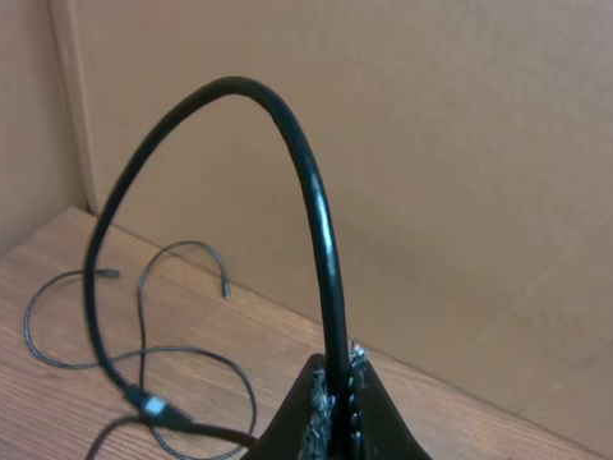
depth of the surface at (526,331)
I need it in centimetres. roughly 55.8cm
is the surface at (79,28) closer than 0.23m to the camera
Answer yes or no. no
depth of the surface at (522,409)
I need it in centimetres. roughly 65.9cm
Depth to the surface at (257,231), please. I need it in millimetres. roughly 653mm
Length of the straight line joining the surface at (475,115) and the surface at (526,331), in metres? roughly 0.329m
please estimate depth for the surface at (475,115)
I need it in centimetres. roughly 41.3cm
